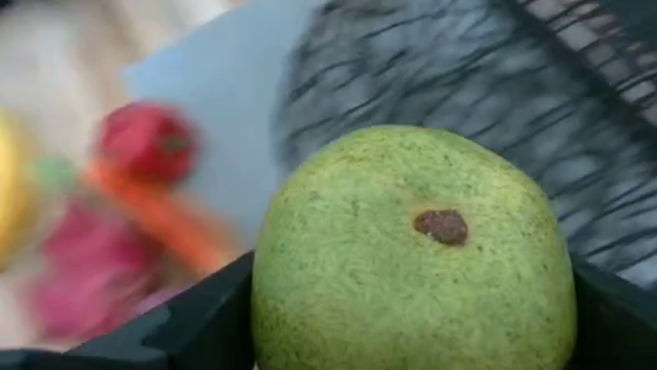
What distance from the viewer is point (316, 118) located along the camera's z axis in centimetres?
42.8

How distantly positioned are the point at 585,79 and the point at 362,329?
393 millimetres

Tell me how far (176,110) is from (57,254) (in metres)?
0.196

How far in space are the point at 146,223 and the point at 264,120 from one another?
15.9 centimetres

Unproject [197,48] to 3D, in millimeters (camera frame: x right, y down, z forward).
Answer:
(-153, -160, 502)

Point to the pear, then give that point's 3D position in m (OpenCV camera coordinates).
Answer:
[441,225], at (0.023, 0.008, 0.082)

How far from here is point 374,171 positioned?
91 mm

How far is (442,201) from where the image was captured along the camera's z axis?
0.284ft

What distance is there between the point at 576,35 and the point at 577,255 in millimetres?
191

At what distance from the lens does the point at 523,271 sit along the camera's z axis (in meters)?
0.079

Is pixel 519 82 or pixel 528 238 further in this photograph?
pixel 519 82

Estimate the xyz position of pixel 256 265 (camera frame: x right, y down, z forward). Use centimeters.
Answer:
(-1.6, 1.8, 9.2)

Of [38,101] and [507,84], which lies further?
[38,101]

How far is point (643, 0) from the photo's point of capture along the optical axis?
1.166 ft

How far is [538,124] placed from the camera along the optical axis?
376 mm

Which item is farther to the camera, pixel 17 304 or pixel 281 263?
pixel 17 304

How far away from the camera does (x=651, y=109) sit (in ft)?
1.087

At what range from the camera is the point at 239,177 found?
414mm
